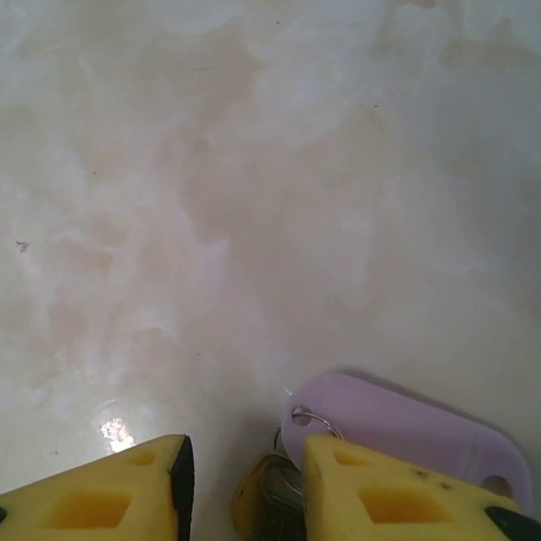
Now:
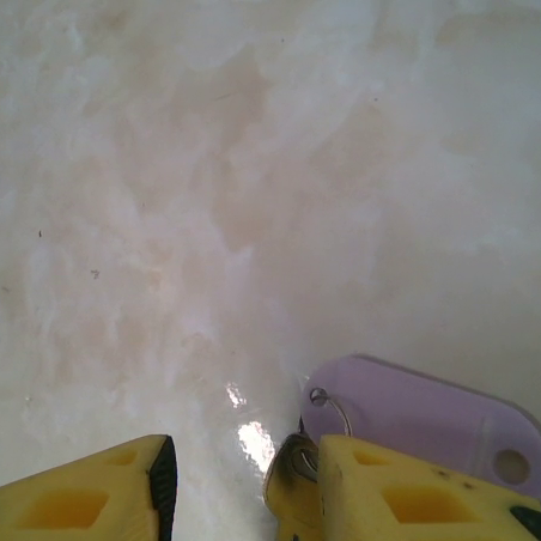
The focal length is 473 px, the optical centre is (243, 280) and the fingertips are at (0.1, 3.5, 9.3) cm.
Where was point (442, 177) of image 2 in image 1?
[437, 197]
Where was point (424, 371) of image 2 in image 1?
[412, 390]
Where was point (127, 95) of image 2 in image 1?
[80, 42]
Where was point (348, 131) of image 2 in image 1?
[344, 132]
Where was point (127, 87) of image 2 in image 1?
[80, 33]
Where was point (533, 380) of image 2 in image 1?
[518, 405]
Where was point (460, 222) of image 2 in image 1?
[452, 243]
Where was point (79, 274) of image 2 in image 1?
out of view
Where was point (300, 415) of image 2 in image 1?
[278, 431]
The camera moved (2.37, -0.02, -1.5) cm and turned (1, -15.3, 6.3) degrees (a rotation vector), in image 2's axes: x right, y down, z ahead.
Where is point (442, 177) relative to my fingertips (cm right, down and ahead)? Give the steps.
In image 1: (437, 197)
Lens distortion: small
Corrected for the turn = (437, 197) rotated by (-1, 15.3, -6.3) degrees = (593, 161)
Shift in x = 593 - 442 = 151 px
Pixels from centre = 593 - 243 = 350 px
Depth = (focal length * move right - pixels from centre * move ahead) / shift = (473 * 2.37 - 350 * (-1.5)) / 151 = (1121.01 - (-525)) / 151 = 1646.01 / 151 = 10.9 cm
Right of the camera = (x - centre x) * depth / focal length = (442 - 243) * 10.9 / 473 = 4.6 cm
Down from the camera = (y - centre y) * depth / focal length = (177 - 280) * 10.9 / 473 = -2.4 cm
Offset = (right, down, depth) - fingertips = (4.6, -2.4, 10.9) - (0.1, 3.5, 9.3) = (4.5, -5.9, 1.6) cm
Would closing now pinch that exact spot? no
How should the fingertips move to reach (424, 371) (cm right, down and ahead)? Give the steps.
In image 1: (412, 390)
Lens distortion: small
Corrected for the turn = (412, 390) rotated by (-1, 15.3, -6.3) degrees = (589, 386)
Shift in x = 589 - 424 = 165 px
Pixels from centre = 589 - 243 = 346 px
Depth = (focal length * move right - pixels from centre * move ahead) / shift = (473 * 2.37 - 346 * (-1.5)) / 165 = (1121.01 - (-519)) / 165 = 1640.01 / 165 = 9.9 cm
Right of the camera = (x - centre x) * depth / focal length = (424 - 243) * 9.9 / 473 = 3.8 cm
Down from the camera = (y - centre y) * depth / focal length = (371 - 280) * 9.9 / 473 = 1.9 cm
Offset = (right, down, depth) - fingertips = (3.8, 1.9, 9.9) - (0.1, 3.5, 9.3) = (3.7, -1.6, 0.6) cm
Would closing now pinch that exact spot? maybe
